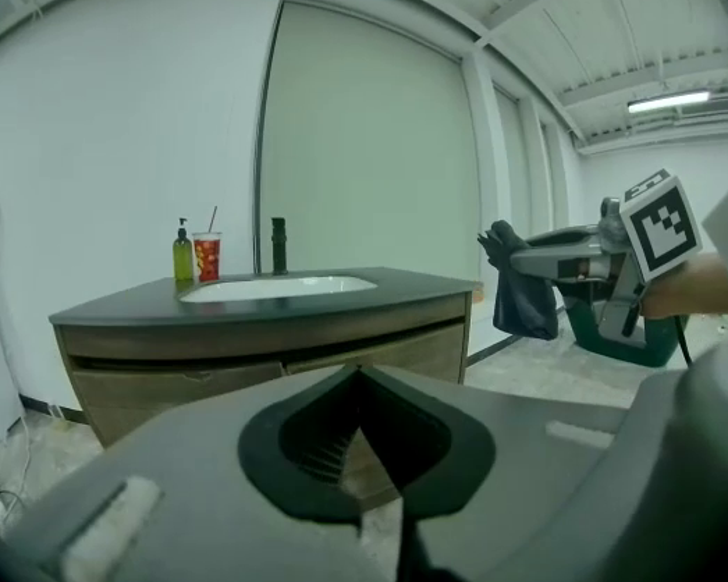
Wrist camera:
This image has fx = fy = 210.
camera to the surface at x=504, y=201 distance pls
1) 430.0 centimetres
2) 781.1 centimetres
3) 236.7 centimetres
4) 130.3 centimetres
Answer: 4
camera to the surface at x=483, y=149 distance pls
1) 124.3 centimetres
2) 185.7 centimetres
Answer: 1
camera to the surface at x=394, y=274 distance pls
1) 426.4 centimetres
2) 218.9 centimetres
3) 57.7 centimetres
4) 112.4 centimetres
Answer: 3
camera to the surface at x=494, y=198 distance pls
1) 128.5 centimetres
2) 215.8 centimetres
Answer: 1
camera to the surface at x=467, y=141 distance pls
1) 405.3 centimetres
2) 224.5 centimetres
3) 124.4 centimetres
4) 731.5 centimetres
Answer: 3
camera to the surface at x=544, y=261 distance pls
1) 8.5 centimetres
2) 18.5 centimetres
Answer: 2
